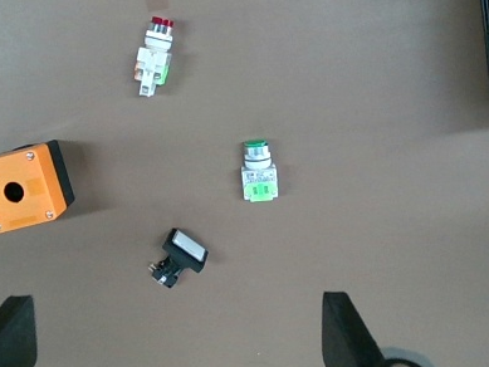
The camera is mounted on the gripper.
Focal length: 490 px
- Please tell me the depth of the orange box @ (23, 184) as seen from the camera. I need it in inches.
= 19.4
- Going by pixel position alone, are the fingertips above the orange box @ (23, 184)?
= no
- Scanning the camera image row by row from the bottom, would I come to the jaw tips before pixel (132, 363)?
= no
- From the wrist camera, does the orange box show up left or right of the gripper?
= left
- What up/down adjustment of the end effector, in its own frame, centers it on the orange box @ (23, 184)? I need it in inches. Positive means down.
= 1.2
